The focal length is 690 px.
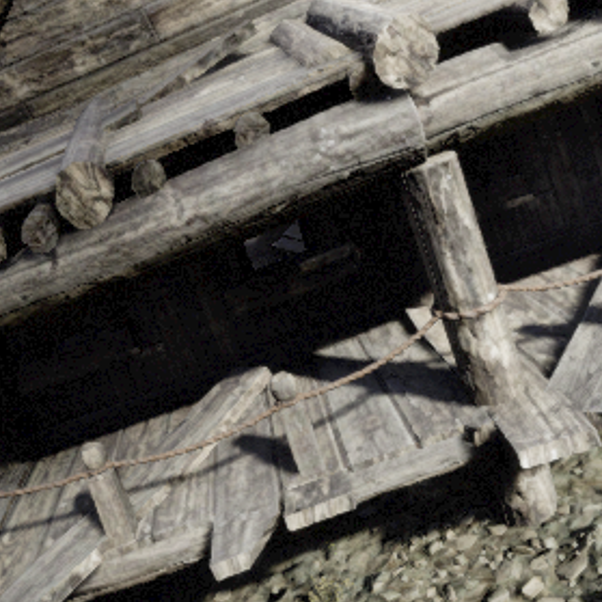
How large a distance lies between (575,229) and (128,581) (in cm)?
550

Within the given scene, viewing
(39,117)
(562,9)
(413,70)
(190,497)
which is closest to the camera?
(413,70)

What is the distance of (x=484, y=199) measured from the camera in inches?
282

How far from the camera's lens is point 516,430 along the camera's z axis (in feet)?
15.3

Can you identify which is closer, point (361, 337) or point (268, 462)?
point (268, 462)

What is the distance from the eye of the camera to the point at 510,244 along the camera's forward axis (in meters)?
7.38

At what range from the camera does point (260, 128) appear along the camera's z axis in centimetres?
481

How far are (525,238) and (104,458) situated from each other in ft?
15.7

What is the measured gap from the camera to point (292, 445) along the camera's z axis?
4987 millimetres

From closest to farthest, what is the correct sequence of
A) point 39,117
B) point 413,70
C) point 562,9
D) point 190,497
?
1. point 413,70
2. point 562,9
3. point 190,497
4. point 39,117

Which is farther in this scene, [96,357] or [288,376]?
[96,357]

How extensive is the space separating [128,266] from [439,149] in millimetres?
2290

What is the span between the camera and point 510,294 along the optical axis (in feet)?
23.0

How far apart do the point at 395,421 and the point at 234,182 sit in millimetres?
2188

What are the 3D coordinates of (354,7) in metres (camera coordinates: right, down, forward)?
(0.36, -2.11, 5.30)

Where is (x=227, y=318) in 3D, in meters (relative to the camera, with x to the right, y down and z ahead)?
(-0.78, 0.20, 7.08)

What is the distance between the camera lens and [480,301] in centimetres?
490

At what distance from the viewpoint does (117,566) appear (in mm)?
4964

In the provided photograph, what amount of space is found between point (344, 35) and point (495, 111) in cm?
123

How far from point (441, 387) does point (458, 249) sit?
4.26ft

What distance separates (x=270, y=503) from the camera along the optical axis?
487 cm

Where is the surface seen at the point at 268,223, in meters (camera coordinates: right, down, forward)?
(-0.24, -0.51, 4.81)

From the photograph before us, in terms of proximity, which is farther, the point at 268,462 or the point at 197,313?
the point at 197,313
